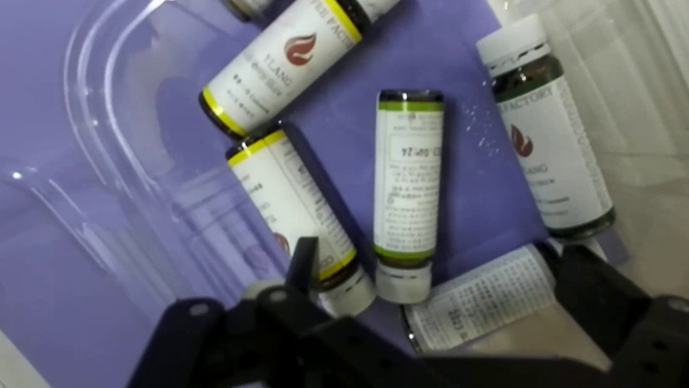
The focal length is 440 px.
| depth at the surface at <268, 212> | 16.8 cm |
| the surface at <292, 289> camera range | 11.8 cm |
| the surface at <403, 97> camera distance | 15.3 cm |
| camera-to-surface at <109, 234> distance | 20.0 cm |
